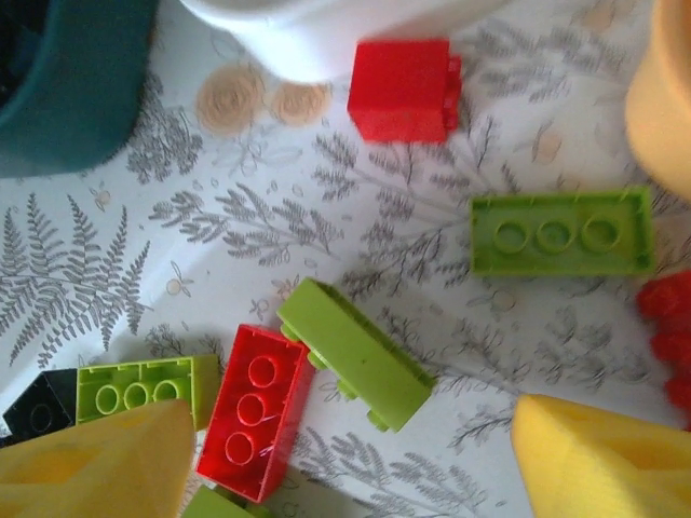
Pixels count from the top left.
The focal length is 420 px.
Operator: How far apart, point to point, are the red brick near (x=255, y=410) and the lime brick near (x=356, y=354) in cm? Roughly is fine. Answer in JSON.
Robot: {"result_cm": 5}
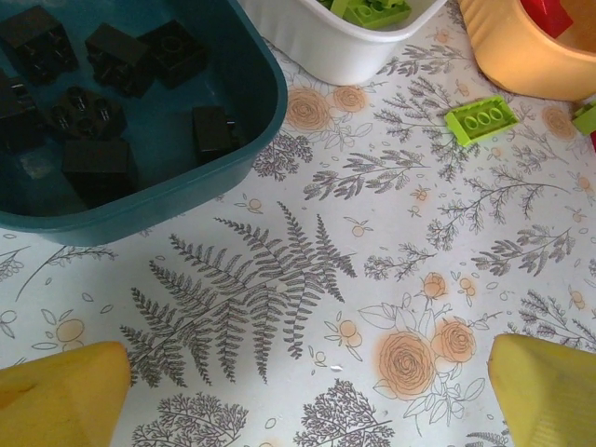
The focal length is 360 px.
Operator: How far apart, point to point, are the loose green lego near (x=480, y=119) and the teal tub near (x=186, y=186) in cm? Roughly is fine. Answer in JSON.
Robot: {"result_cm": 27}
